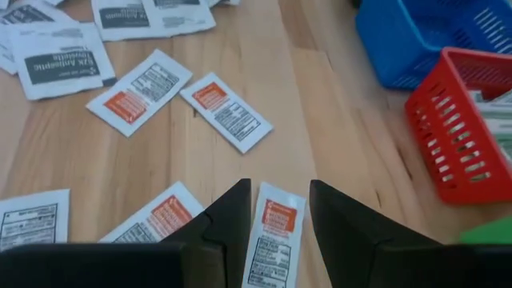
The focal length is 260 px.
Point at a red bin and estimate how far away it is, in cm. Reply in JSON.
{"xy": [470, 170], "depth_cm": 17.0}
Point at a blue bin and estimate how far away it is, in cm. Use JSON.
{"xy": [408, 28], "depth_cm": 19.5}
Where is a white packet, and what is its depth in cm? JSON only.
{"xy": [126, 105], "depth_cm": 16.6}
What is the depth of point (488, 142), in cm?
15.5
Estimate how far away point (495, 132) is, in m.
0.210
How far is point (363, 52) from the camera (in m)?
0.255
